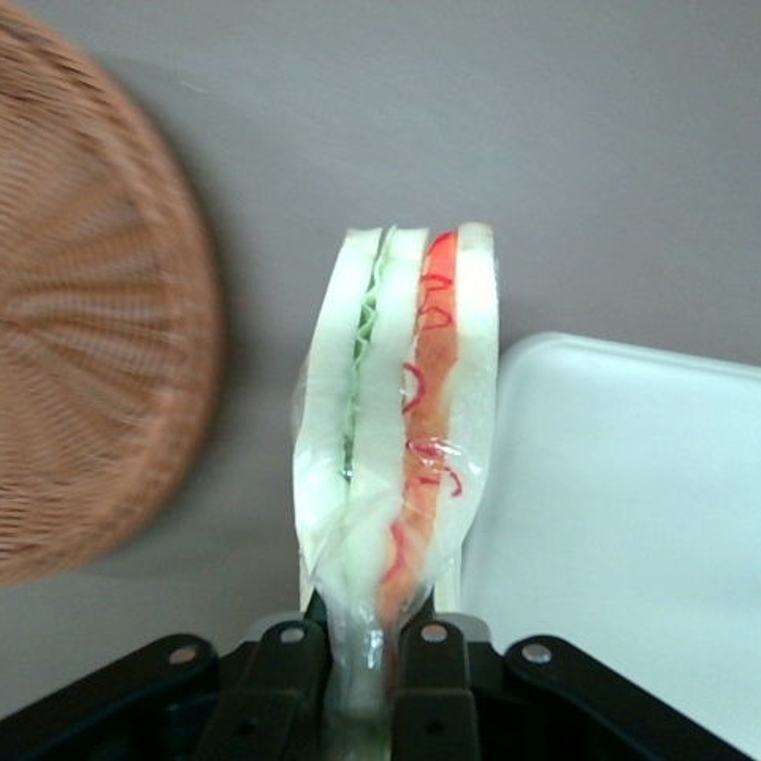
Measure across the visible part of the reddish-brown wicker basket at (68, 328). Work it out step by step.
True size ≈ 24.7 cm
Opposite edges: (68, 45), (68, 566)
Size in the image = 566 - 45 = 521 px
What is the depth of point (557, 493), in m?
0.36
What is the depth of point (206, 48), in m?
0.31
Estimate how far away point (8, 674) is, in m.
0.40
